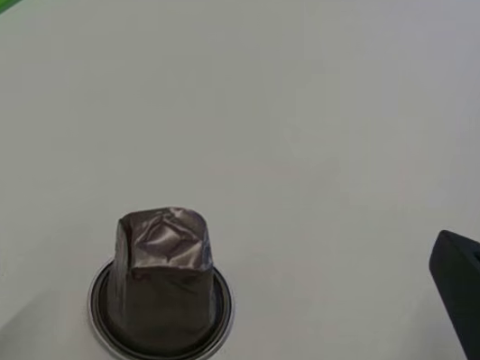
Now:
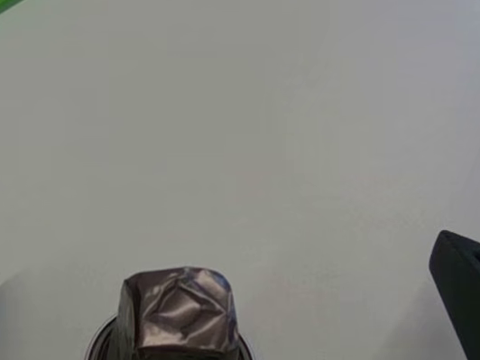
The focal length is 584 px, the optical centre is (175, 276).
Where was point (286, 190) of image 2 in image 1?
[260, 155]
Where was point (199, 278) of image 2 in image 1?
[180, 215]
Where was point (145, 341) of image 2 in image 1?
[136, 264]
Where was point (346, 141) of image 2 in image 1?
[314, 112]
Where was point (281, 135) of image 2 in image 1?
[257, 109]
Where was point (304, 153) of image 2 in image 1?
[277, 124]
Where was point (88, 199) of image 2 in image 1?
[89, 166]
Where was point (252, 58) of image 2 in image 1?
[232, 43]
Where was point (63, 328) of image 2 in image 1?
[69, 270]
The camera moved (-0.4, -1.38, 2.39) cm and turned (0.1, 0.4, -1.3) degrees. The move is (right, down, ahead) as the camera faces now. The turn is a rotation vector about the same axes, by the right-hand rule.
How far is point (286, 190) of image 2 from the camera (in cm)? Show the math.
Same point in image 1: (260, 155)
Lens distortion: small
Without the rotation = (260, 155) rotated by (-0.1, -0.4, 1.3) degrees = (259, 158)
Parallax in y = 158 - 190 = -32 px
Pixels from centre = 158 - 276 = -118 px
Depth = (focal length × move down - pixels from centre × move ahead) / parallax = (584 × (-1.38) - (-118) × 2.39) / (-32) = (-805.92 - (-282.02)) / (-32) = -523.9 / (-32) = 16.4 cm
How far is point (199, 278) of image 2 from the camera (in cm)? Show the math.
Same point in image 1: (180, 215)
Lens distortion: small
Without the rotation = (180, 215) rotated by (-0.1, -0.4, 1.3) degrees = (177, 216)
Parallax in y = 216 - 278 = -62 px
Pixels from centre = 216 - 276 = -60 px
Depth = (focal length × move down - pixels from centre × move ahead) / parallax = (584 × (-1.38) - (-60) × 2.39) / (-62) = (-805.92 - (-143.4)) / (-62) = -662.52 / (-62) = 10.7 cm
